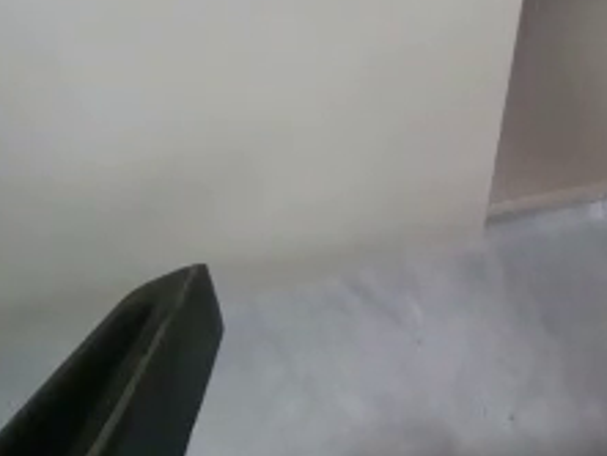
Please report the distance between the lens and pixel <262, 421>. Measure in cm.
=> I'd say 69.2 cm.
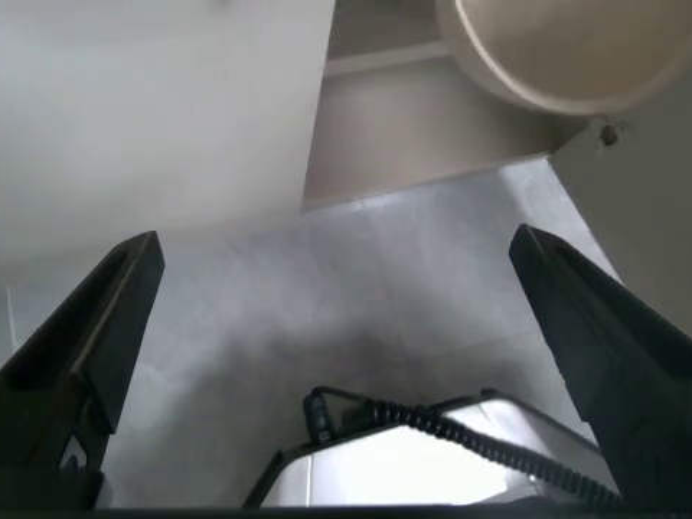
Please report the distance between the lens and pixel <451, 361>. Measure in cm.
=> I'd say 72.8 cm.
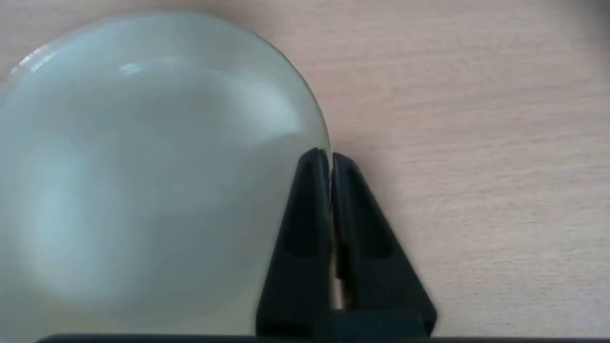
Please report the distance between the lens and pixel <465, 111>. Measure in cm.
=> I'd say 13.8 cm.
